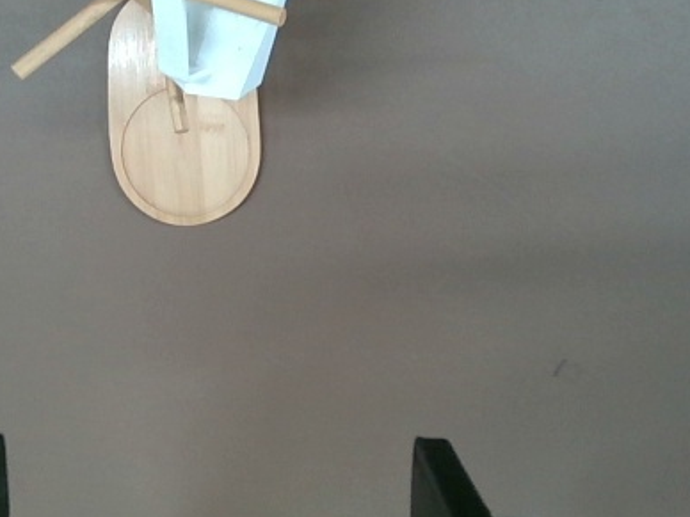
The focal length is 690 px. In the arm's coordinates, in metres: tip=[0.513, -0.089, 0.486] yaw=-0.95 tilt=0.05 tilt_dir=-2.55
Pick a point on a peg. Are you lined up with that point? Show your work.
Peg: pixel (239, 4)
Spot straight below the gripper: (243, 212)
Offset right in the image ≈ 0.006 m
Offset up in the image ≈ 0.144 m
Image right, in the arm's axes = (cos(yaw), sin(yaw)) = (cos(-0.95), sin(-0.95)) = (0.582, -0.813)
Image up, in the arm's axes = (-sin(yaw), cos(yaw)) = (0.813, 0.582)
Move = offset right × image right + offset up × image up = 0.006 × (0.582, -0.813) + 0.144 × (0.813, 0.582) = (0.121, 0.079) m
New position = tip + move = (0.513, -0.089) + (0.121, 0.079) = (0.634, -0.010) m
Distance to move = √(0.121² + 0.079²) = 0.145 m
Lined up (within 0.02 m)? 0.145 ≥ 0.02, so no
